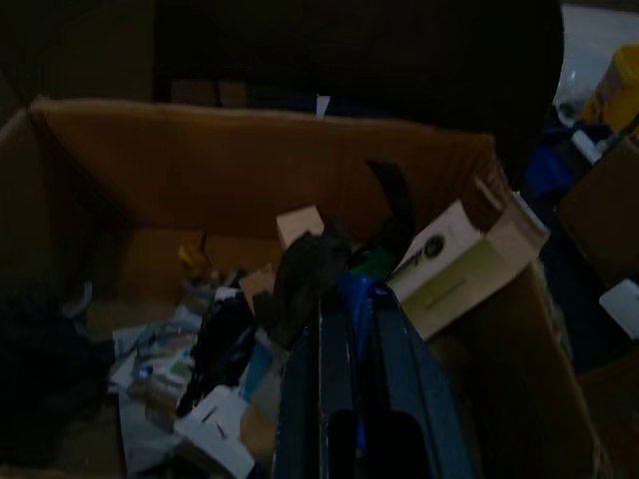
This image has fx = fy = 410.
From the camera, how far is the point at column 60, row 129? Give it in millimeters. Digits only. 421
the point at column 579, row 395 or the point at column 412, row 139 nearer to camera point at column 579, row 395
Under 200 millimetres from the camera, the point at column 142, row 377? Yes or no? No
